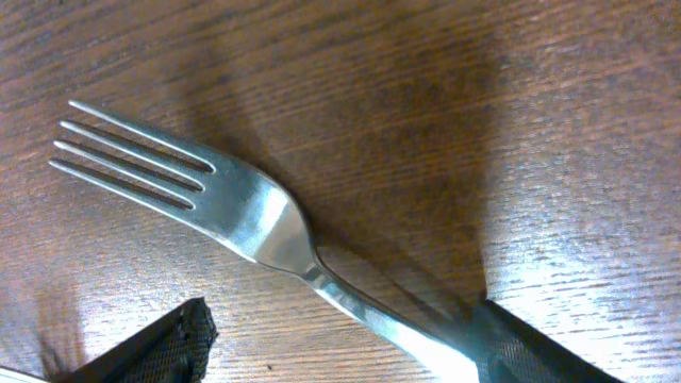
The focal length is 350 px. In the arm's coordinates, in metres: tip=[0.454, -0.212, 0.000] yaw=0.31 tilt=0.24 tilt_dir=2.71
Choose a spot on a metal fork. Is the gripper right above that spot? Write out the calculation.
Metal fork: at (239, 207)
Where the gripper would land: (341, 301)
Offset right in the picture: about -0.029 m
Offset up in the picture: about 0.028 m
Picture right, in the arm's axes = (cos(yaw), sin(yaw)) = (cos(0.31), sin(0.31)) = (0.952, 0.305)
Picture up, in the arm's axes = (-sin(yaw), cos(yaw)) = (-0.305, 0.952)
Move = offset right * picture right + offset up * picture up = -0.029 * (0.952, 0.305) + 0.028 * (-0.305, 0.952) = (-0.036, 0.018) m
New position = tip + move = (0.454, -0.212) + (-0.036, 0.018) = (0.418, -0.194) m
Distance to move = sqrt((-0.036)^2 + 0.018^2) = 0.040 m
Lined up (within 0.02 m)? 0.040 >= 0.02, so no
